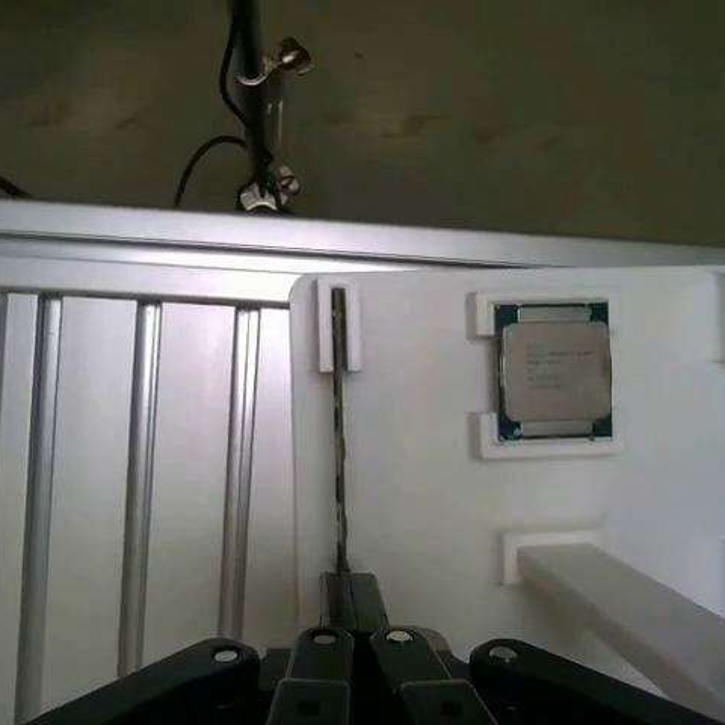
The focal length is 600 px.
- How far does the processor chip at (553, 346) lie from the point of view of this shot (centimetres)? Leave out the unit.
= 22.4
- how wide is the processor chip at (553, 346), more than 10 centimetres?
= no
